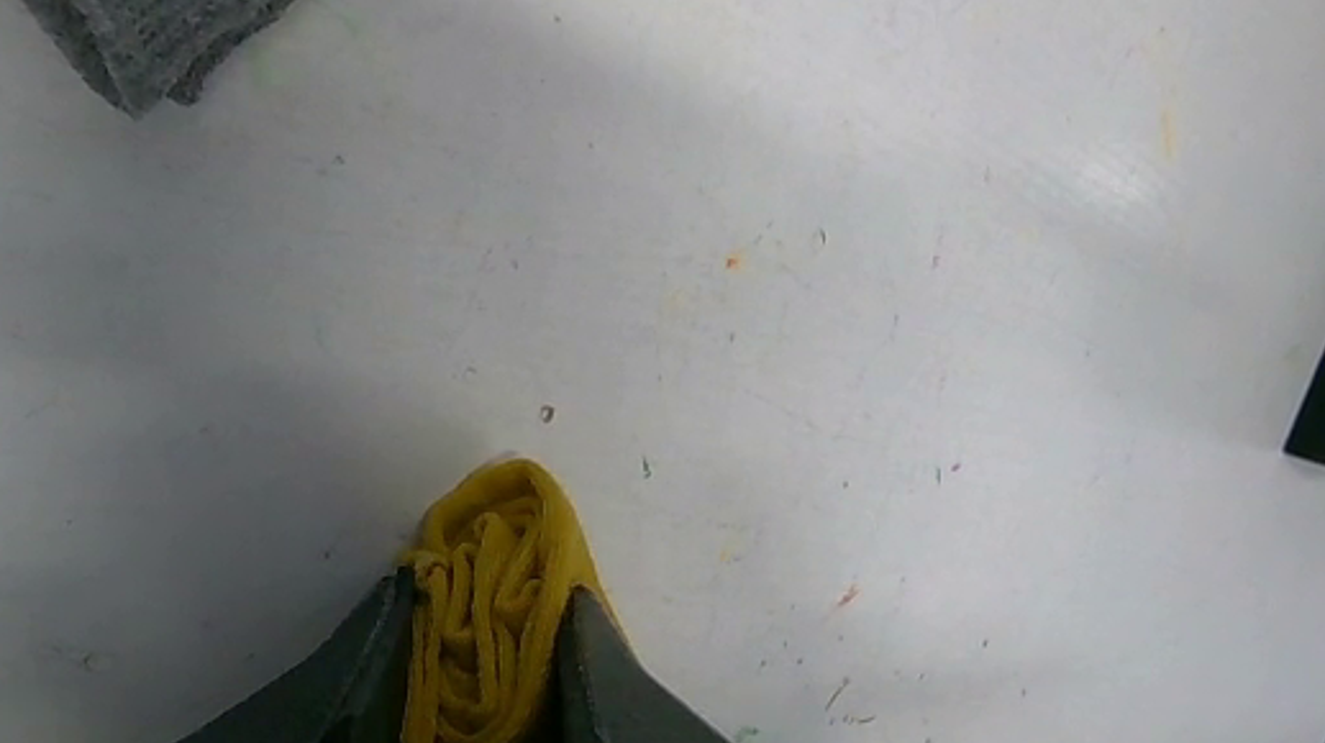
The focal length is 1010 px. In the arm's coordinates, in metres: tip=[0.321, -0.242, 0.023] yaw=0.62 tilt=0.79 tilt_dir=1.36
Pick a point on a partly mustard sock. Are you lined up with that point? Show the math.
Partly mustard sock: pixel (498, 562)
Spot straight below the gripper: (492, 604)
Error right in the picture ≈ 0.001 m
Error up in the picture ≈ 0.007 m
Picture right, in the arm's axes = (cos(yaw), sin(yaw)) = (cos(0.62), sin(0.62)) = (0.814, 0.581)
Picture up, in the arm's axes = (-sin(yaw), cos(yaw)) = (-0.581, 0.814)
Move = error right * picture right + error up * picture up = 0.001 * (0.814, 0.581) + 0.007 * (-0.581, 0.814) = (-0.003, 0.006) m
Target = tip + move = (0.321, -0.242) + (-0.003, 0.006) = (0.318, -0.236) m
Distance to move = sqrt((-0.003)^2 + 0.006^2) = 0.007 m
Lined up (within 0.02 m)? 0.007 < 0.02, so yes
